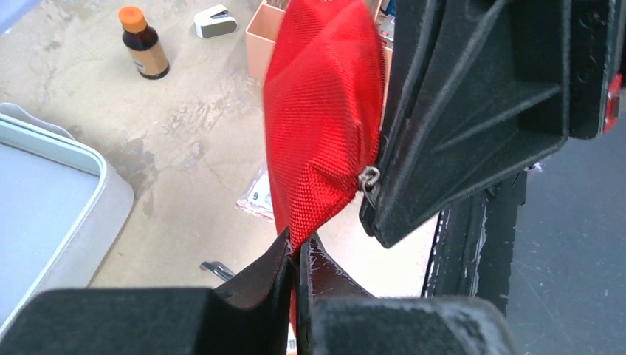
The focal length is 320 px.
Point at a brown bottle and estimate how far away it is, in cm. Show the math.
Pixel: (139, 37)
Opposite edges: (129, 49), (157, 35)
Span in pixels = √((157 − 129)² + (49 − 35)²) = 31 px
True span ≈ 4.2 cm
Depth = focal length × true span / span in pixels = 320 × 4.2 / 31 = 43.4 cm
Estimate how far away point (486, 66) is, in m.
0.11
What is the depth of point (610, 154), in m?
0.56
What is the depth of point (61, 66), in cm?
46.2
